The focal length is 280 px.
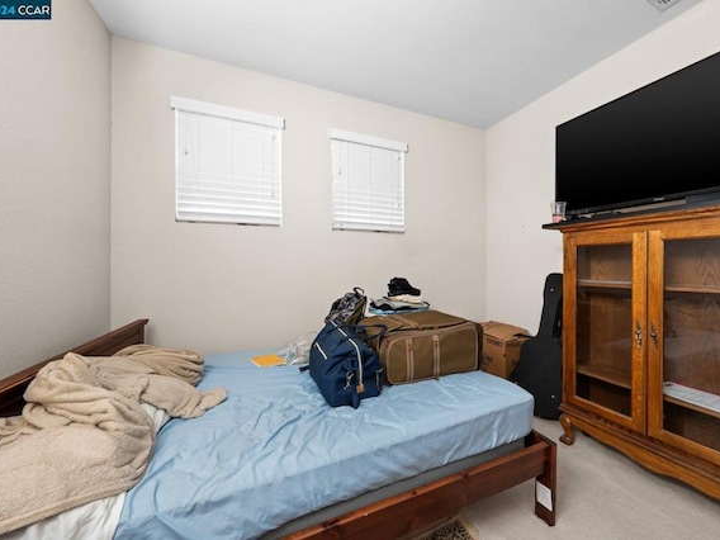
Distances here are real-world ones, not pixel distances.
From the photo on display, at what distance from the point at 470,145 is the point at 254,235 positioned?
230cm

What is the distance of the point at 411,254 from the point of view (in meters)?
2.66

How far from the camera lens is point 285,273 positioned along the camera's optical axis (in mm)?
2269

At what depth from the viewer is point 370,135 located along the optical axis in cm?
250

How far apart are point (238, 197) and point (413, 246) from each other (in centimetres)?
152

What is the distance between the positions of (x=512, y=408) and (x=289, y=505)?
2.97 feet

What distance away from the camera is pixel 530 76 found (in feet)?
6.84

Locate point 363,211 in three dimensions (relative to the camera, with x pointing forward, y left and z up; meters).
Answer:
(2.49, -0.04, 0.52)

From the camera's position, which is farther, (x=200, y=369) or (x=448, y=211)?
(x=448, y=211)

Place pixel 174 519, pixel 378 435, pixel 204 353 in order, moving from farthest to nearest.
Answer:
pixel 204 353
pixel 378 435
pixel 174 519

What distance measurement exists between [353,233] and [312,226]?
35 cm

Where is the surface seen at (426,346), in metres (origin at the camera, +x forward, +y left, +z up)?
(1.38, -0.34, -0.38)

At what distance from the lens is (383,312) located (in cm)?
211

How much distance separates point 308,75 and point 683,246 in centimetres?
252

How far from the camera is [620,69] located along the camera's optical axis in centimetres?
179

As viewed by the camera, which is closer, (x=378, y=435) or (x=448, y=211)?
(x=378, y=435)

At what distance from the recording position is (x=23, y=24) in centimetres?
121

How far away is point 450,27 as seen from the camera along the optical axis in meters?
1.68

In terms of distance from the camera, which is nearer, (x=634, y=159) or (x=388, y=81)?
(x=634, y=159)

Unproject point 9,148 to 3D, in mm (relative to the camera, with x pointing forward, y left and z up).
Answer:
(1134, 1278, 446)

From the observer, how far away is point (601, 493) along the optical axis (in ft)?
4.31

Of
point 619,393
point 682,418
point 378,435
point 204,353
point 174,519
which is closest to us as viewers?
point 174,519

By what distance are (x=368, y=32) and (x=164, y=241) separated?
1877 millimetres
